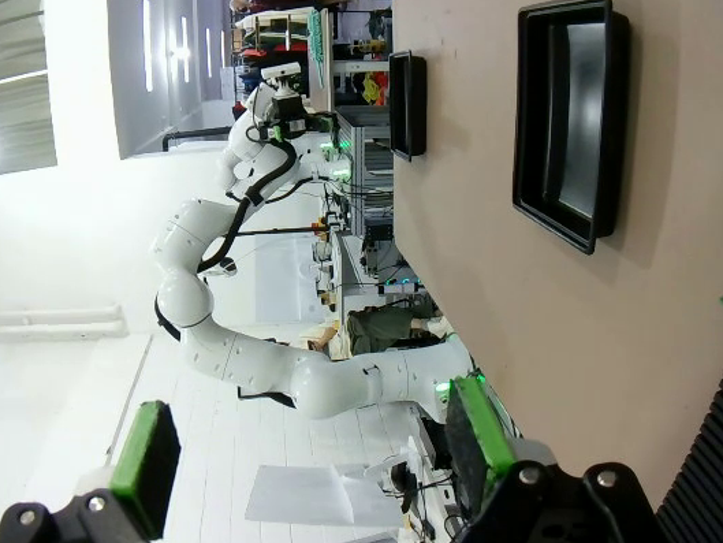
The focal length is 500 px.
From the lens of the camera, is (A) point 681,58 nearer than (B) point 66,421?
Yes

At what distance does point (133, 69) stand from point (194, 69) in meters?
2.352

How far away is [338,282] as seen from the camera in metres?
2.648

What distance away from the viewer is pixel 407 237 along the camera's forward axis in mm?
992

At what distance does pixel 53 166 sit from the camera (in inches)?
149.29

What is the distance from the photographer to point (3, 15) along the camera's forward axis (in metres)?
3.121

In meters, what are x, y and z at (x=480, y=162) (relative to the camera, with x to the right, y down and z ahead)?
(0.152, -0.139, 0.607)

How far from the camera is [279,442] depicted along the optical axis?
10.759 feet

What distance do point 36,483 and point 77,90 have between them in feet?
10.356

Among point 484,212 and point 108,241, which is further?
point 108,241

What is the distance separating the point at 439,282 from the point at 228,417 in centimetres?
314.3

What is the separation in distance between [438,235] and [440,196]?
69 millimetres

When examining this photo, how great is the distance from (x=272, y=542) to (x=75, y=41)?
160.30 inches

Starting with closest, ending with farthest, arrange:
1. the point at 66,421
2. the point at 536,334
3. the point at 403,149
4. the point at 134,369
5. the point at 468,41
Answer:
the point at 536,334, the point at 468,41, the point at 403,149, the point at 66,421, the point at 134,369

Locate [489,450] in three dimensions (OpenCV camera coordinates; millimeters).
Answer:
(30, 41, 105)

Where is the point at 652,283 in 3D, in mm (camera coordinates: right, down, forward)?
(208, 9, 311)

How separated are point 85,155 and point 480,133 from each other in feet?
13.825

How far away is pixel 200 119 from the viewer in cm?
612.1

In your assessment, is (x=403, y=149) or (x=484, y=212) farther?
(x=403, y=149)

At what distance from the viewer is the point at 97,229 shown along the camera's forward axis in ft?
13.384

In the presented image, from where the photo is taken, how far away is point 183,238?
0.941m

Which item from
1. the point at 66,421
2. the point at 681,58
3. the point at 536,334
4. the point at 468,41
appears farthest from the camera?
the point at 66,421

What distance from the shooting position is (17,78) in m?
3.382
